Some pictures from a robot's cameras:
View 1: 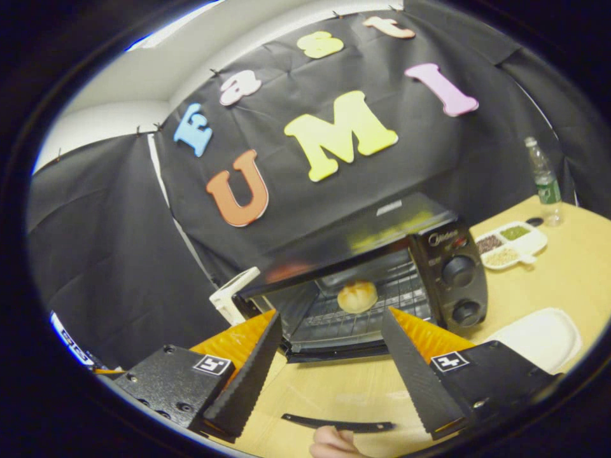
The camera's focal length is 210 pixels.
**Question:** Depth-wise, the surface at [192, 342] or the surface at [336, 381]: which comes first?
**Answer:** the surface at [336, 381]

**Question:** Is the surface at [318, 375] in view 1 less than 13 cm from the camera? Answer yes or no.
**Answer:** no

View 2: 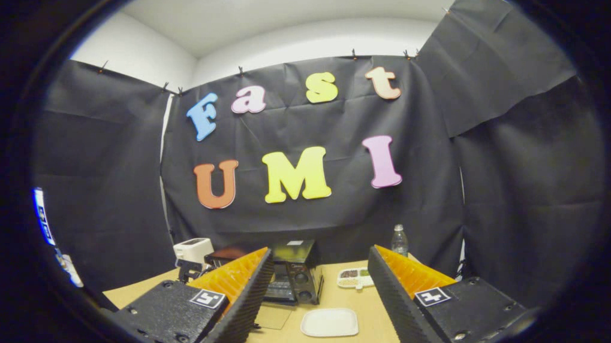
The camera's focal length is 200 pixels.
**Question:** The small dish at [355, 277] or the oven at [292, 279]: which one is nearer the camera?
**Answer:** the oven

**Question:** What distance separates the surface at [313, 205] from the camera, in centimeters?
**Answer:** around 95.7 cm

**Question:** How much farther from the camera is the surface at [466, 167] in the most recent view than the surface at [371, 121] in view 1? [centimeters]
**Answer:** 13.8 cm

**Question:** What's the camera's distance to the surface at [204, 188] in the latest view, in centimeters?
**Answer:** around 105.8 cm

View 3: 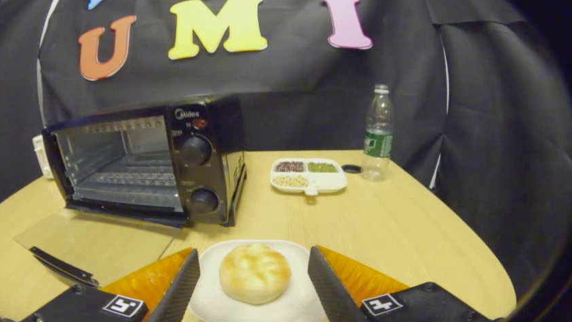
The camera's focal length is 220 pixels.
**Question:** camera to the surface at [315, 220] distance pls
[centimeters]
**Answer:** around 31.6 cm

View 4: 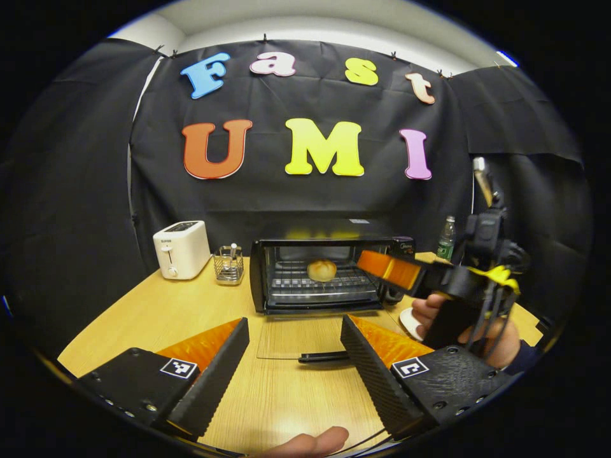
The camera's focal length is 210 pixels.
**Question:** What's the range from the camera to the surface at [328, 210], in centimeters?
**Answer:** around 77.9 cm

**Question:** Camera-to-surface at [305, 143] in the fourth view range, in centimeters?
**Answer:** around 73.4 cm

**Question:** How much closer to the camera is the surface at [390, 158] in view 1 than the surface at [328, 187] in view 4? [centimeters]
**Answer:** 18.0 cm

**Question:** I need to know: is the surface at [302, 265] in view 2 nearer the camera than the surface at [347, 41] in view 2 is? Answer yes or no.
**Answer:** yes

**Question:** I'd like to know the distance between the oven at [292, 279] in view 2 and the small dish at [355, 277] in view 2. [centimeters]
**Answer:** around 26.3 cm

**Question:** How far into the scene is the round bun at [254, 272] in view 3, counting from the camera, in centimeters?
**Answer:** around 16.7 cm

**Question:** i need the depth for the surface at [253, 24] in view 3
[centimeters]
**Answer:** around 60.3 cm

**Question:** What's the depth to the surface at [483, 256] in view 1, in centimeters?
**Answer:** around 27.9 cm

